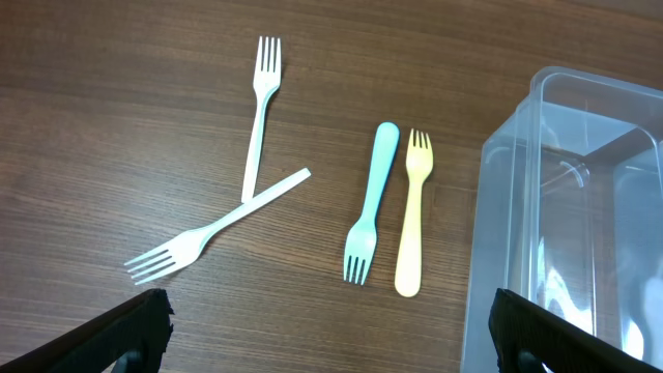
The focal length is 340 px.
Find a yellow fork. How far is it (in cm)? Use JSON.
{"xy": [420, 149], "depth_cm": 32.4}
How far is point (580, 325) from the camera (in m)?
0.289
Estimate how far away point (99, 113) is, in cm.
31.9
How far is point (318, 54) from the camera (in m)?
0.361
